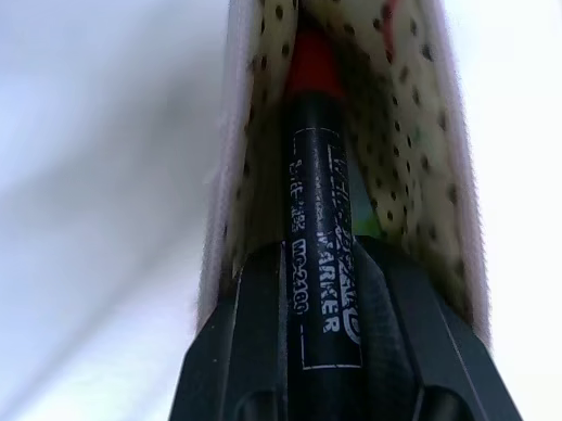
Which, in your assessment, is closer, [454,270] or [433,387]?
[433,387]

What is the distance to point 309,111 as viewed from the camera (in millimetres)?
104

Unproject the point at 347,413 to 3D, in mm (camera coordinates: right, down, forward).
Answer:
(12, 35, 73)

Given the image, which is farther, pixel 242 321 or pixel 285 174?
pixel 285 174

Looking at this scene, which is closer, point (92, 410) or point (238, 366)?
point (238, 366)

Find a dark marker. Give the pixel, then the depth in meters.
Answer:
(319, 284), 0.083 meters

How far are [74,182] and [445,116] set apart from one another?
155 millimetres

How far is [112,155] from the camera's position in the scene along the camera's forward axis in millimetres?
186

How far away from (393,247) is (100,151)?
144mm

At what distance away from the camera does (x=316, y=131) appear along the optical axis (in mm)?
102

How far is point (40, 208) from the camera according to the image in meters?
0.177

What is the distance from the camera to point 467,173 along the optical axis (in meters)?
0.076

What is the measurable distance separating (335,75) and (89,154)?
0.391 ft

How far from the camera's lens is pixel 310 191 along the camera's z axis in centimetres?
9.5

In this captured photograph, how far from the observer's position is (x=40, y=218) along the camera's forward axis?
0.176m

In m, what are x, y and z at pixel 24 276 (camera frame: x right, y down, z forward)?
(-0.100, 0.026, 0.170)

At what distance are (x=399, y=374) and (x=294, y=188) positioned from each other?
48mm

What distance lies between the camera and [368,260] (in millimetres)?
82
